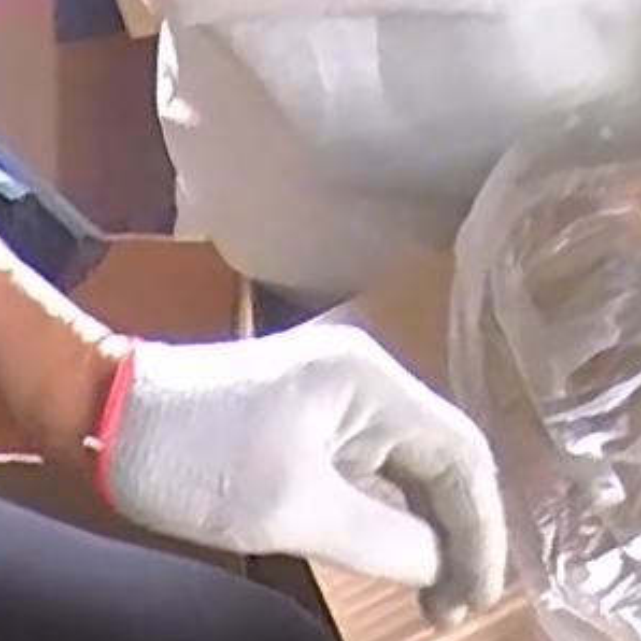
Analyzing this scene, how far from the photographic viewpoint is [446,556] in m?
0.387

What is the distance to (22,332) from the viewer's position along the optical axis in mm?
384

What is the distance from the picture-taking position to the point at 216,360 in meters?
0.380

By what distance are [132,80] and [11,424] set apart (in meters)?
0.870

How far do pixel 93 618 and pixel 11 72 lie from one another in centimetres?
93.6

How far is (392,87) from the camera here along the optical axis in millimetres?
718

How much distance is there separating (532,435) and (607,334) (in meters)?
0.058

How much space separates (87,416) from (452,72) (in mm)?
404

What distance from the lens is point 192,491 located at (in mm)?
361

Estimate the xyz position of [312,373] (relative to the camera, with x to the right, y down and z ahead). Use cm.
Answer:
(-0.3, 1.5, 37.1)

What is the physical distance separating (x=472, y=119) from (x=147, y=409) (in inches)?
16.17

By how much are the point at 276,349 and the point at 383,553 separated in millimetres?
68

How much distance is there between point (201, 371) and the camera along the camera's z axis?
375mm

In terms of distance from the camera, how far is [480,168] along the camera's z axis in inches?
29.35

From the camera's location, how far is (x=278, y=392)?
370 millimetres

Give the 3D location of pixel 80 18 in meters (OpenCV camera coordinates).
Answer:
(-0.238, -0.300, 1.230)

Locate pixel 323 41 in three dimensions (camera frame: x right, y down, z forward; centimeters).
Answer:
(0.1, -15.6, 70.7)

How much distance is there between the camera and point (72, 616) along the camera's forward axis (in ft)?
1.424
